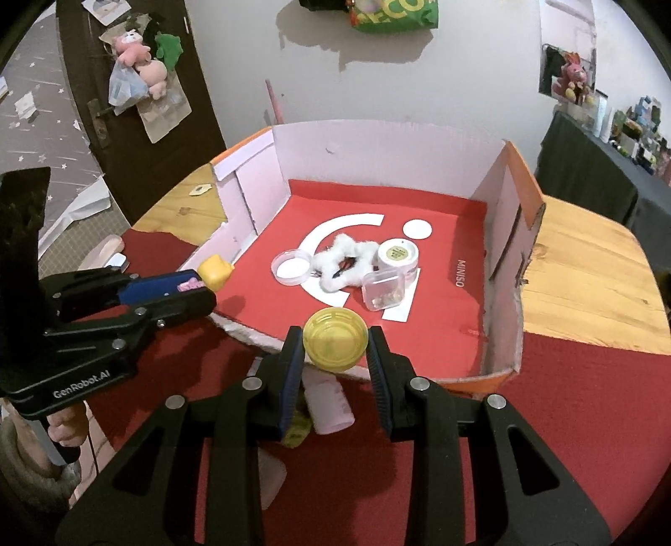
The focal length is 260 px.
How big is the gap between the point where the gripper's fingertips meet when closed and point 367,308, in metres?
0.09

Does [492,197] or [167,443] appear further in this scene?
[492,197]

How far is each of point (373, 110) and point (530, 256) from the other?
114.9 centimetres

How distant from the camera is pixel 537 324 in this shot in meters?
0.18

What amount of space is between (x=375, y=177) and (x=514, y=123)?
3.376 ft

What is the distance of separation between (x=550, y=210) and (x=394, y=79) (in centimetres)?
94.4

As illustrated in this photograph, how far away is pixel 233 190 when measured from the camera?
257 millimetres

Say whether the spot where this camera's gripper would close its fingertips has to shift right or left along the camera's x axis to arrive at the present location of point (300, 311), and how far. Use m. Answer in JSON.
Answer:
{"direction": "left", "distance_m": 0.030}

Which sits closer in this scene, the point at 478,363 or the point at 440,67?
the point at 478,363

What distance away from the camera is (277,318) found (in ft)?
0.71

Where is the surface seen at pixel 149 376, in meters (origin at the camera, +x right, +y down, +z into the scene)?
(-0.186, 0.109, 0.193)

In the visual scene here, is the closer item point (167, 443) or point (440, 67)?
point (167, 443)

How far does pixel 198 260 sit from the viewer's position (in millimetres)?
230

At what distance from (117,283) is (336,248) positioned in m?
0.20

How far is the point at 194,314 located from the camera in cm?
13.3

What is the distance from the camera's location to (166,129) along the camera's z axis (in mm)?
1022

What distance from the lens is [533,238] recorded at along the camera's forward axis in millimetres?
127

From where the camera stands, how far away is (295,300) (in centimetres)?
22.9

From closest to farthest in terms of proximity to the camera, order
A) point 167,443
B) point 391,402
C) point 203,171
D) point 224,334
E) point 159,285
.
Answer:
point 167,443, point 391,402, point 159,285, point 224,334, point 203,171

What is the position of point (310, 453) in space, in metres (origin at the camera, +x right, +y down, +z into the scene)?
(-0.017, 0.127, 0.143)

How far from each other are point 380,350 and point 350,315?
0.03 meters

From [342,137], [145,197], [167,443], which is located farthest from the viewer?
[145,197]

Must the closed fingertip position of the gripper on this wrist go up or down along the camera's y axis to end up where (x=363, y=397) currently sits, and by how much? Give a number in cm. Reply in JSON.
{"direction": "down", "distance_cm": 5.6}

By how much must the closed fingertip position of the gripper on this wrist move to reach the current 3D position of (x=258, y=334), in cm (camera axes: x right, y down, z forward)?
(-5.4, 1.1, 4.4)

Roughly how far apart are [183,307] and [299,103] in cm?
131.6

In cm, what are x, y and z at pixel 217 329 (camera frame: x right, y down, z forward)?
(-11.1, 5.9, 22.4)

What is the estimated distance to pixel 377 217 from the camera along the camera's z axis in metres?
0.30
